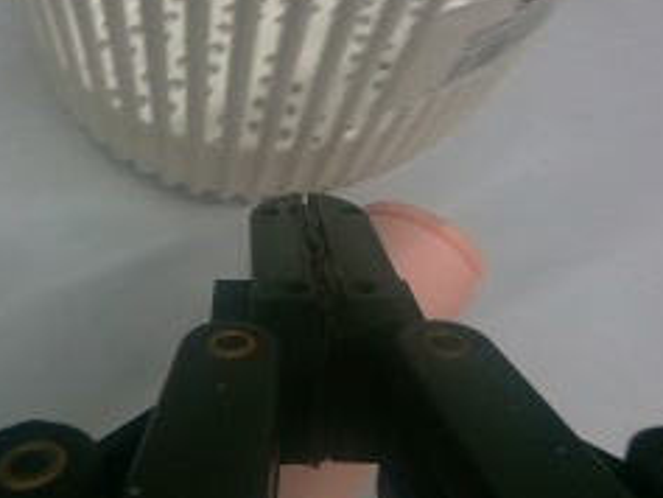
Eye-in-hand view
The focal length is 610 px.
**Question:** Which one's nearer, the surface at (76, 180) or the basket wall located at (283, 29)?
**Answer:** the basket wall located at (283, 29)

